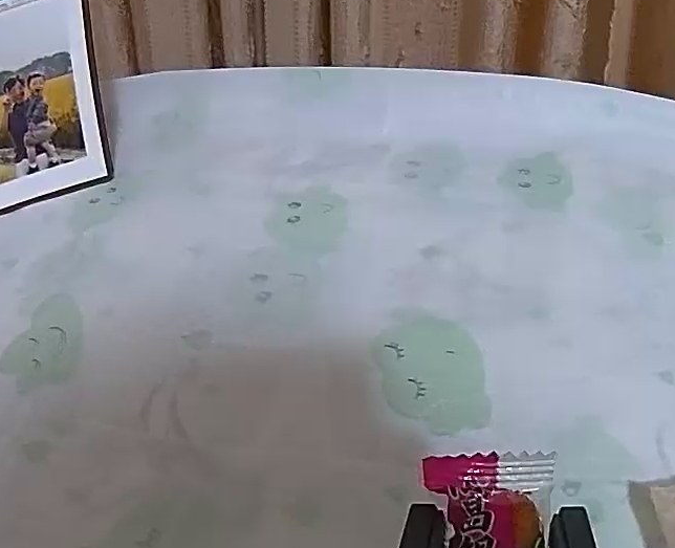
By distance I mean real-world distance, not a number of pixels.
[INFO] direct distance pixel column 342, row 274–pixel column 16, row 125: 25 centimeters
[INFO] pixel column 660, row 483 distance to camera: 20 centimeters
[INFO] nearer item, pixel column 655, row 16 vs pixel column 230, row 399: pixel column 230, row 399
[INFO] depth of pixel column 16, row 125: 38 centimeters
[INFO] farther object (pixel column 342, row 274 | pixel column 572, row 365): pixel column 342, row 274
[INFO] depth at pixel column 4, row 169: 39 centimeters
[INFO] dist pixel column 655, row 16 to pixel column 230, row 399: 80 centimeters
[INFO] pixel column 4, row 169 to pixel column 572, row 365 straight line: 37 centimeters
